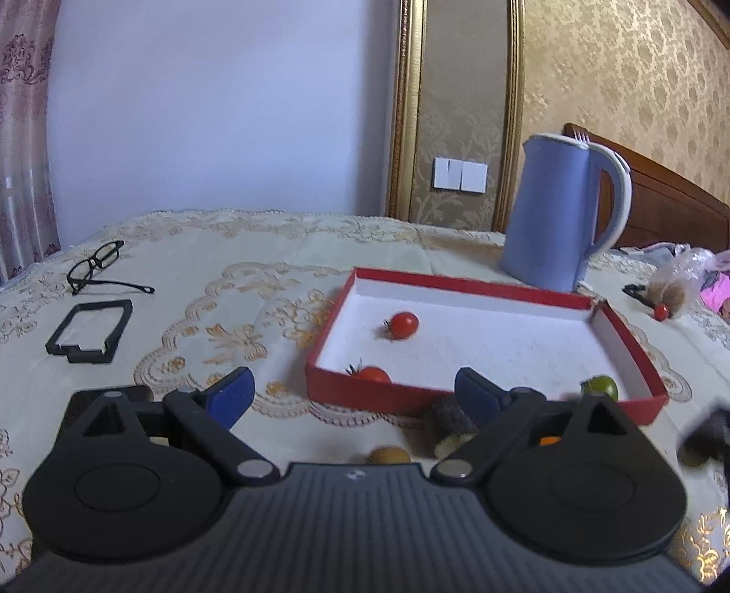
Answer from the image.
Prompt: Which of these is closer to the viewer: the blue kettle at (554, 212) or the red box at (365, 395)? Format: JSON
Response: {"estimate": "red box"}

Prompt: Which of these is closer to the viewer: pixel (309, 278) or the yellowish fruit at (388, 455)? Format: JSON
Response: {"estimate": "yellowish fruit at (388, 455)"}

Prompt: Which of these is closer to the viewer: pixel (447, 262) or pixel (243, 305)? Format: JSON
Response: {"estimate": "pixel (243, 305)"}

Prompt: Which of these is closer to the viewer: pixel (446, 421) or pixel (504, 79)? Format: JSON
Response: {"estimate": "pixel (446, 421)"}

